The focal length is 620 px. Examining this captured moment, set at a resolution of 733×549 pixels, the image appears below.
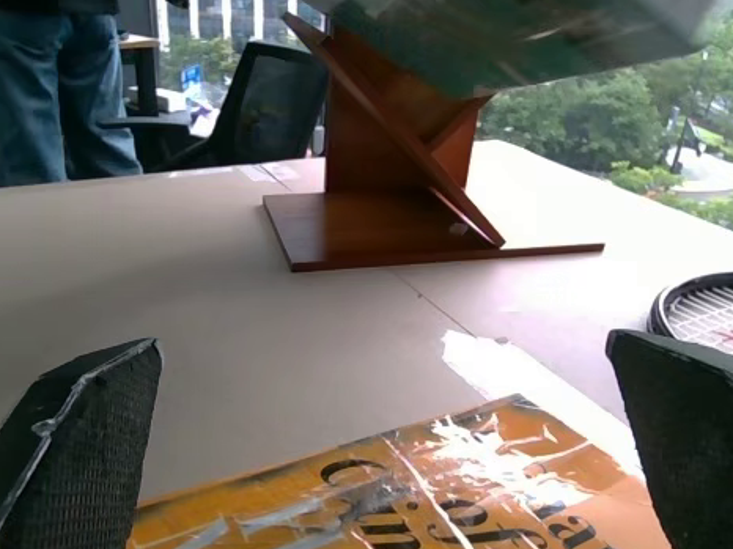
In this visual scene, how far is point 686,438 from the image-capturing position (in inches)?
3.28

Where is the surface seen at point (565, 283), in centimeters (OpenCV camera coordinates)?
(16.4, 0.8, 52.4)

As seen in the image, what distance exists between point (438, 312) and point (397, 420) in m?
0.136

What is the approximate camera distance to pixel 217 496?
0.278 m

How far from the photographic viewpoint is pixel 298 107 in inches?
45.61

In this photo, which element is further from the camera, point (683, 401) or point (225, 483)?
point (225, 483)

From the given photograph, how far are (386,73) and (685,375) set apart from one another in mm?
515

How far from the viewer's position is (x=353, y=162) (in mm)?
647

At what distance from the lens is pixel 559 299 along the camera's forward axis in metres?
0.496

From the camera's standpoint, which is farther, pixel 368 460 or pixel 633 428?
pixel 368 460

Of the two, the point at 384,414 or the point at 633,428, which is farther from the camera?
the point at 384,414

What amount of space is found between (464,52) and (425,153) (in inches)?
5.30

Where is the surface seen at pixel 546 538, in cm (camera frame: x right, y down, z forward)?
(7.6, 11.2, 26.5)

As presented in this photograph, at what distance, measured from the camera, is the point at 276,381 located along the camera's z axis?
1.226 ft

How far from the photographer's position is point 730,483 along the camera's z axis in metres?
0.074

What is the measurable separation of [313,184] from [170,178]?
167 mm

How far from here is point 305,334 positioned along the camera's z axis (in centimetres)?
42.5

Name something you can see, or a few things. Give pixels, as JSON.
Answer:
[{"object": "dark chair", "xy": [265, 99]}]
